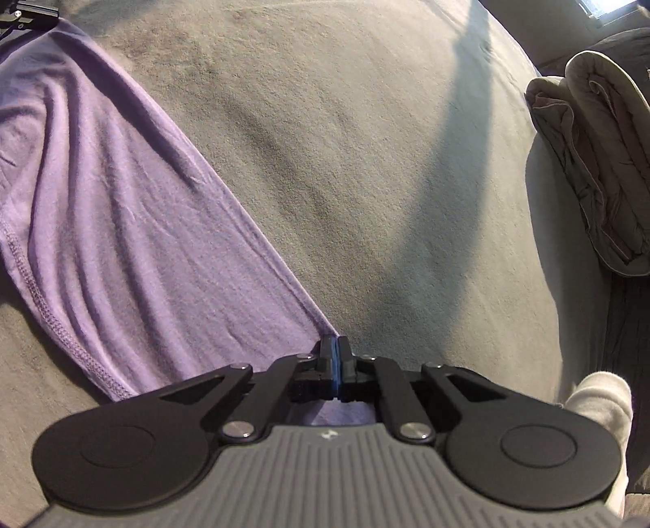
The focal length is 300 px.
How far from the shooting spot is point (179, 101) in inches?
5.47

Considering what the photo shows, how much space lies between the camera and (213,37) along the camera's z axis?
0.505 ft

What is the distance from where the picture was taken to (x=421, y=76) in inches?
9.90

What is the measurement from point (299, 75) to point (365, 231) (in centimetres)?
12.1

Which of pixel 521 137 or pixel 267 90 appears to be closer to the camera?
pixel 267 90

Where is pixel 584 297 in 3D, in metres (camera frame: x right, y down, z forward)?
(0.425, 0.046, 0.363)

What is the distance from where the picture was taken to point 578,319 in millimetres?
333

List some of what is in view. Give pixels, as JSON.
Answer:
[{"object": "folded quilt", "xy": [597, 162]}]

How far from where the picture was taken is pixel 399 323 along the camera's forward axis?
17.7 centimetres

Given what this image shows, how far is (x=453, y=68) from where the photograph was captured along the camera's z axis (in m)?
0.30

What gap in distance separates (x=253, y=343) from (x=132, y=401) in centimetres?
7.9

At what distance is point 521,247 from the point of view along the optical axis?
27.0 centimetres

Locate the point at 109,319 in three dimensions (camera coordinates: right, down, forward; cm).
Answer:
(-9.7, 2.2, 10.8)

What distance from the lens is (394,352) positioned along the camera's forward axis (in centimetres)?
17.2

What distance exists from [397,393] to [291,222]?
0.354 feet

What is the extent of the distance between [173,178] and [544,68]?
6.929ft

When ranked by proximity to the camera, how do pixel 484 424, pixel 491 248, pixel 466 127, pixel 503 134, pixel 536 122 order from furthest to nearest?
pixel 536 122
pixel 503 134
pixel 466 127
pixel 491 248
pixel 484 424

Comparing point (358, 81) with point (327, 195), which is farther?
point (358, 81)
